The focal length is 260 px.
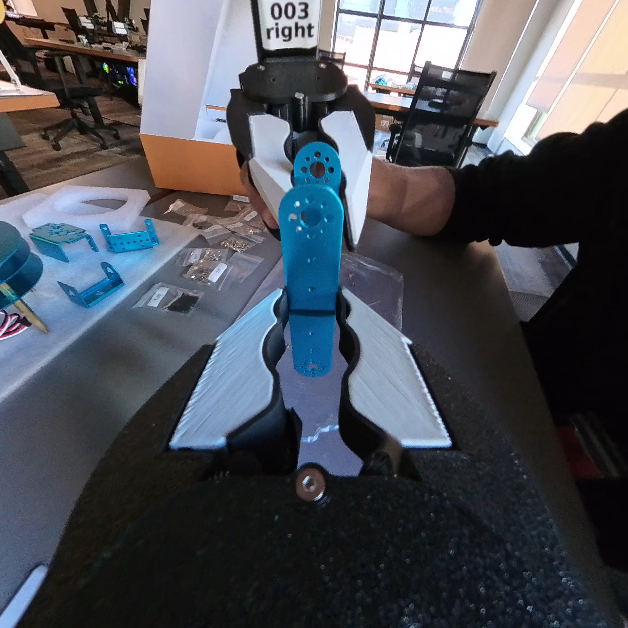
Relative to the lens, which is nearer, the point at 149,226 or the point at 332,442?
the point at 332,442

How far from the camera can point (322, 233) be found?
10.6 centimetres

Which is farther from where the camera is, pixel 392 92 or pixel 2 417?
pixel 392 92

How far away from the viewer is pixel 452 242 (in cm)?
45.9

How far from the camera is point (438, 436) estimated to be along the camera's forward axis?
6.4cm

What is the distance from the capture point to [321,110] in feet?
0.573

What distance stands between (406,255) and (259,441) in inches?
15.83

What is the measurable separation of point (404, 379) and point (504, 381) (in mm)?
252

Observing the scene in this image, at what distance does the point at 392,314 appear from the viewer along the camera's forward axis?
0.315m

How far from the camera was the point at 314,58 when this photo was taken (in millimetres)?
192

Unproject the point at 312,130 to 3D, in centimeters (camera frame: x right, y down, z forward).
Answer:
(-0.1, -13.2, 18.9)

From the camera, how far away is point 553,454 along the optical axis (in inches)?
8.57

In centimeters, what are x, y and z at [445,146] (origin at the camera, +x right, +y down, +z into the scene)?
(99.6, -127.3, 199.7)

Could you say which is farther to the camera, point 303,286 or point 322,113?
point 322,113

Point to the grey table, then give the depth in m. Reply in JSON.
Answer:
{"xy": [102, 357], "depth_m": 0.233}

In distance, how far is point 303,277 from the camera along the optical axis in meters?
0.124

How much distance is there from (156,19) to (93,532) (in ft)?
1.756

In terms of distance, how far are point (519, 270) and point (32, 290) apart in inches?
96.86

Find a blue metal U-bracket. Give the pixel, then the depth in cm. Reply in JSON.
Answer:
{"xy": [311, 258], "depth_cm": 11.6}
